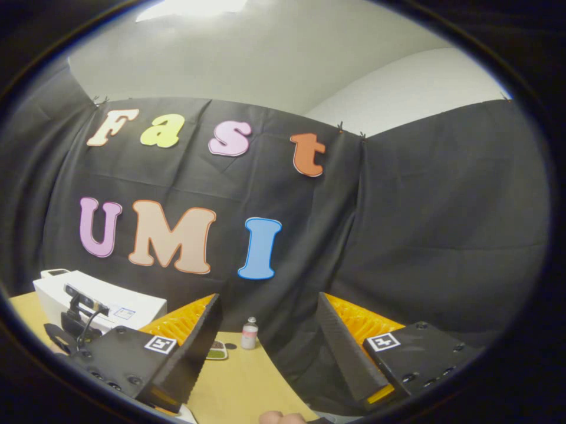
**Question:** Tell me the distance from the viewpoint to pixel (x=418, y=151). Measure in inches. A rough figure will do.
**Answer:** 27 in

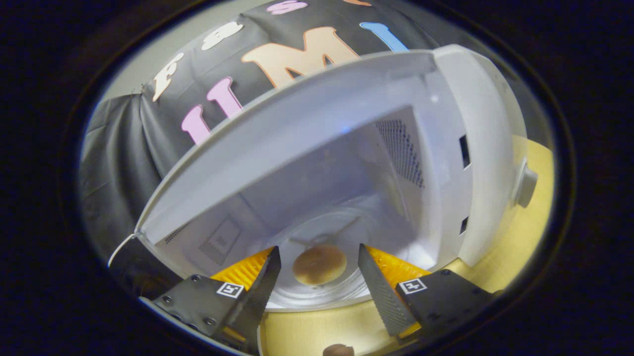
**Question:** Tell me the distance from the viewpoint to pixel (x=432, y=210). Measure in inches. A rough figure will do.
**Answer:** 4 in

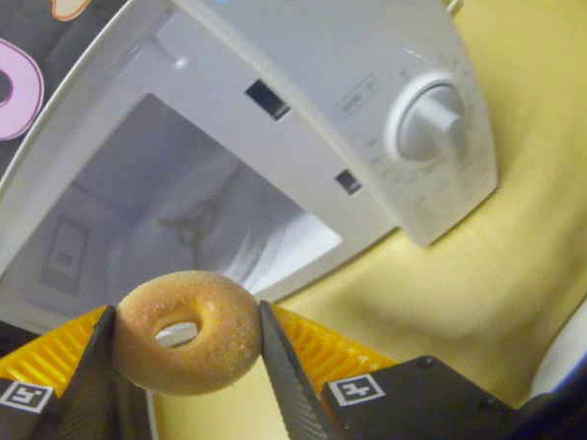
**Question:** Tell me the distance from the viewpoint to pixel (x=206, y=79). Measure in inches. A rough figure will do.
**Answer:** 5 in

